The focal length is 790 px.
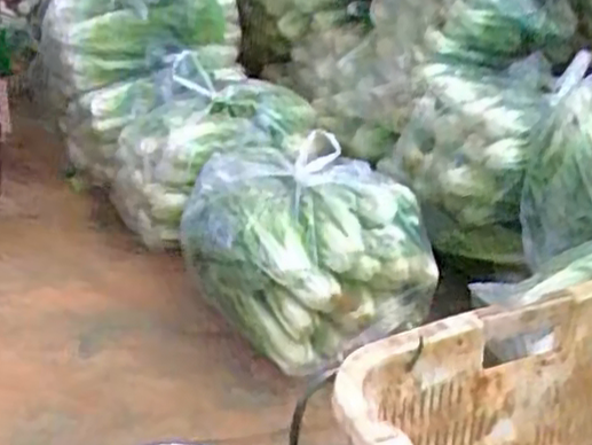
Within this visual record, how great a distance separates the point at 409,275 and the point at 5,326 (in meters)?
0.638

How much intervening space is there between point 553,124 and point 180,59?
0.739 metres

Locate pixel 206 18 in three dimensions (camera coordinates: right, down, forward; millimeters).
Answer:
(-189, -429, 1662)

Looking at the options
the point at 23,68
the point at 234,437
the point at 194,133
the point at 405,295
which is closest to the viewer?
the point at 234,437

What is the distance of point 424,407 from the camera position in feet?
2.422

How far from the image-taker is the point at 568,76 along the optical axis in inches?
60.24

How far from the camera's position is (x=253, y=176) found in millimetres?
1266

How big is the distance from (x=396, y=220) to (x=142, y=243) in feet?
1.851

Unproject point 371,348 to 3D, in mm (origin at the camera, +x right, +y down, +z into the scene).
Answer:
(64, 107, 677)

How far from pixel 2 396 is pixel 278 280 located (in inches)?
17.41

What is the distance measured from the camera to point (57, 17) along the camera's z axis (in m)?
1.553

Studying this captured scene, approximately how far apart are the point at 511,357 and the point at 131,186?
946mm

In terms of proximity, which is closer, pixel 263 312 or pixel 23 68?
pixel 263 312

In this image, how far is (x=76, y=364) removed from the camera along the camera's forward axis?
4.053 ft

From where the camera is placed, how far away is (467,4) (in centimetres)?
161.4

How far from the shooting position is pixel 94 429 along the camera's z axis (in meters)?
1.133

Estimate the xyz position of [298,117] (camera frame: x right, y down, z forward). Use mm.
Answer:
(4, -209, 1575)

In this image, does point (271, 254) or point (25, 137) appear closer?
point (271, 254)

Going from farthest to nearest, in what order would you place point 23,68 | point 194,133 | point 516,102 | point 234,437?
1. point 23,68
2. point 194,133
3. point 516,102
4. point 234,437

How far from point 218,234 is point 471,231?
483 mm

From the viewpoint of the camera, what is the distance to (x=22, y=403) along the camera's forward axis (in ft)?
3.753

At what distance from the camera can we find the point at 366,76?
1.782m

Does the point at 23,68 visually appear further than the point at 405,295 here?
Yes
